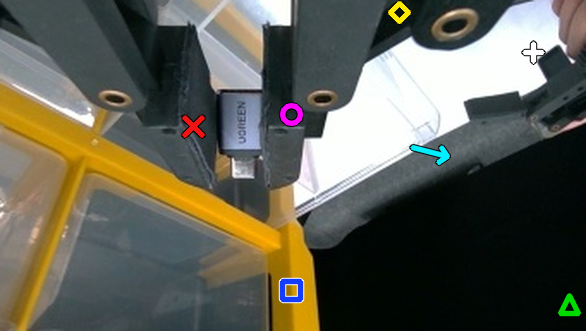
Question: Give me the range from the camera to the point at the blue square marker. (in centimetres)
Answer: 20.0

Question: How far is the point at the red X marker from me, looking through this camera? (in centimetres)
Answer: 7.9

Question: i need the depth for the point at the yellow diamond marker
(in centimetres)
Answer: 6.7

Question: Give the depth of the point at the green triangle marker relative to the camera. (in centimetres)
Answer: 93.0

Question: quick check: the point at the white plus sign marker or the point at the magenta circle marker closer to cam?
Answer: point at the magenta circle marker

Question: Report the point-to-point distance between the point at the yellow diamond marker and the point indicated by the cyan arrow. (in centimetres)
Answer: 130.4

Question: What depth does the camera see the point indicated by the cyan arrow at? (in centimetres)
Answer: 127.3

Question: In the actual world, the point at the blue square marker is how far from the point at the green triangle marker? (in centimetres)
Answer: 103.2

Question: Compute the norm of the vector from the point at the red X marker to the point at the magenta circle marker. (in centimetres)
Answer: 2.1

